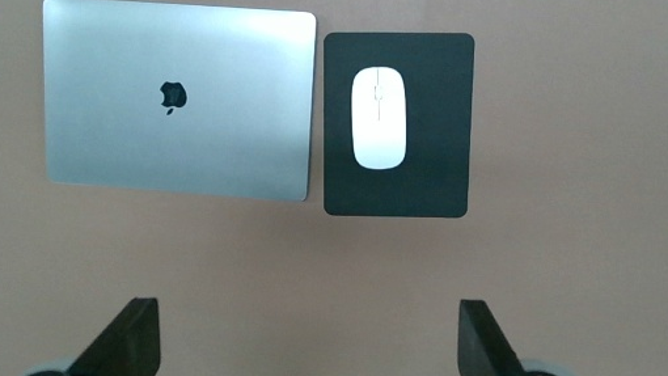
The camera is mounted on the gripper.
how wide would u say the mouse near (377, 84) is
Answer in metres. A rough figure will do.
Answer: 0.06 metres.
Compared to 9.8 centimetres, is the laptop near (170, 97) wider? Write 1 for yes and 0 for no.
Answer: 1
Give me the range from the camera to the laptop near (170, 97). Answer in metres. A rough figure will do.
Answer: 0.56 metres.
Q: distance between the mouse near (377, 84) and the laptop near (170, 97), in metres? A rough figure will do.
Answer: 0.23 metres.
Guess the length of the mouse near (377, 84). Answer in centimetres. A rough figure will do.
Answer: 11 centimetres.
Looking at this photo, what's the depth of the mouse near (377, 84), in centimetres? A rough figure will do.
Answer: 56 centimetres.
